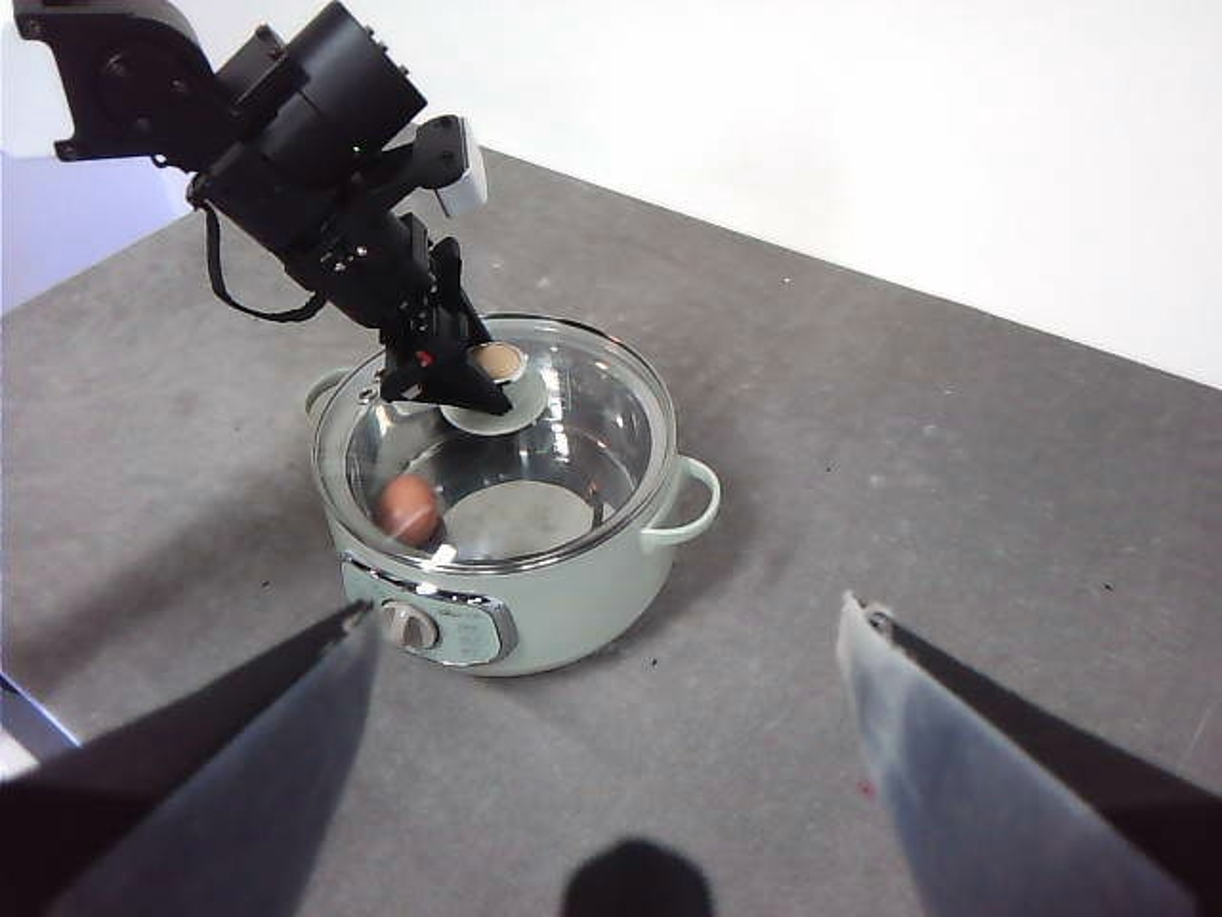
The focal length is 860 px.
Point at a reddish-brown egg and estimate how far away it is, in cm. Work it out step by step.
Position in the image: (407, 509)
Edge pixels: (386, 486), (436, 536)
Apparent size = sqrt((436 - 386)**2 + (536 - 486)**2) = 71 px
Actual size ~ 4.9 cm
Distance from the camera = focal length * actual size / apparent size = 860 * 4.9 / 71 = 59.4 cm
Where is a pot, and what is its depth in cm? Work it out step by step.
Position in the image: (573, 593)
Edge pixels: (338, 557), (676, 437)
Apparent size = sqrt((676 - 338)**2 + (557 - 437)**2) = 359 px
Actual size ~ 22.6 cm
Distance from the camera = focal length * actual size / apparent size = 860 * 22.6 / 359 = 54.1 cm
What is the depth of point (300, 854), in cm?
10.3
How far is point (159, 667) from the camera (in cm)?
59.9
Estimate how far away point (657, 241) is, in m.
0.958
